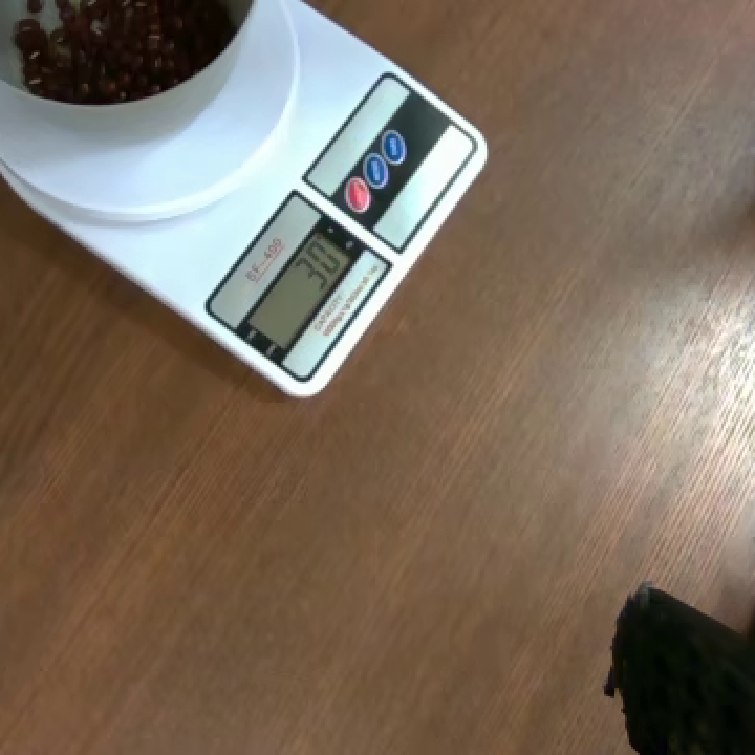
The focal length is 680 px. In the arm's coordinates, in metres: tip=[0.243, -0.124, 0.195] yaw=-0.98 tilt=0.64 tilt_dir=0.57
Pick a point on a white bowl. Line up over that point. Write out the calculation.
White bowl: pixel (166, 116)
Spot straight below the gripper: (300, 544)
Gap right in the image ≈ -0.052 m
Gap up in the image ≈ 0.161 m
Image right, in the arm's axes = (cos(yaw), sin(yaw)) = (cos(-0.98), sin(-0.98)) = (0.557, -0.830)
Image up, in the arm's axes = (-sin(yaw), cos(yaw)) = (0.830, 0.557)
Move = gap right × image right + gap up × image up = -0.052 × (0.557, -0.830) + 0.161 × (0.830, 0.557) = (0.105, 0.133) m
Goal = tip + move = (0.243, -0.124) + (0.105, 0.133) = (0.348, 0.009) m
Distance to move = √(0.105² + 0.133²) = 0.169 m
Lined up already (within 0.02 m)? 0.169 ≥ 0.02, so no
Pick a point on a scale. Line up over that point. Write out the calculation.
Scale: pixel (263, 212)
Spot straight below the gripper: (300, 544)
Gap right in the image ≈ -0.017 m
Gap up in the image ≈ 0.143 m
Image right, in the arm's axes = (cos(yaw), sin(yaw)) = (cos(-0.98), sin(-0.98)) = (0.557, -0.830)
Image up, in the arm's axes = (-sin(yaw), cos(yaw)) = (0.830, 0.557)
Move = gap right × image right + gap up × image up = -0.017 × (0.557, -0.830) + 0.143 × (0.830, 0.557) = (0.109, 0.094) m
Goal = tip + move = (0.243, -0.124) + (0.109, 0.094) = (0.352, -0.030) m
Distance to move = √(0.109² + 0.094²) = 0.144 m
Lined up already (within 0.02 m)? 0.144 ≥ 0.02, so no
